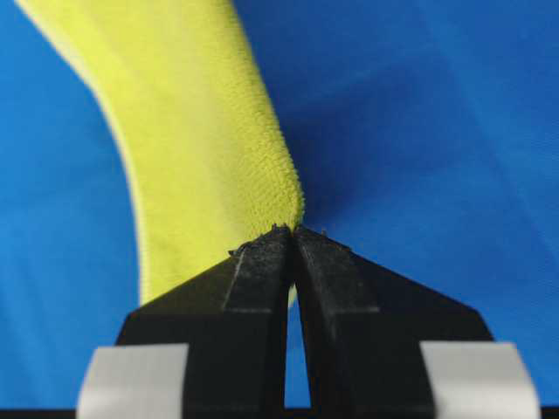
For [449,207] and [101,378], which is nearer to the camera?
[101,378]

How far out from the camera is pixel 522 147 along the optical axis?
300mm

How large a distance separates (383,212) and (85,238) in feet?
0.539

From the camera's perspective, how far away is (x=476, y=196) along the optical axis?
0.976ft

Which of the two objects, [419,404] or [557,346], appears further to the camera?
[557,346]

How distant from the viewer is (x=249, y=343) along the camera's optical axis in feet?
0.263

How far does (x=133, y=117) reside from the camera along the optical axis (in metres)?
0.300

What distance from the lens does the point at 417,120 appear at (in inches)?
12.22

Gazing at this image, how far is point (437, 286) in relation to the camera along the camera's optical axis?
29.1 cm

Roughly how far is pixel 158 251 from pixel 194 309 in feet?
0.689

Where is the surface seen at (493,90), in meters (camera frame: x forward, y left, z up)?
(0.308, -0.118, 0.069)

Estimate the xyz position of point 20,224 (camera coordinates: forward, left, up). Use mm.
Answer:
(320, 144, -4)

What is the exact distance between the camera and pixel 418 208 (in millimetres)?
298

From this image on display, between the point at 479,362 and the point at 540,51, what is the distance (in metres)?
0.282

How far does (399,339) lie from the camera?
80 millimetres

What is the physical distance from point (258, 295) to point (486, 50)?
10.52 inches

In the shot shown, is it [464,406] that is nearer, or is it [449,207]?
[464,406]

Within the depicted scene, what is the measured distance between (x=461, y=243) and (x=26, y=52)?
27.3cm

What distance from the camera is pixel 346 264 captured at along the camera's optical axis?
11.5 cm

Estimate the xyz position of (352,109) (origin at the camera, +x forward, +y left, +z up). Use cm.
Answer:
(31.7, -4.3, 6.0)

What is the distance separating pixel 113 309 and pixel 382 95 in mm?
189
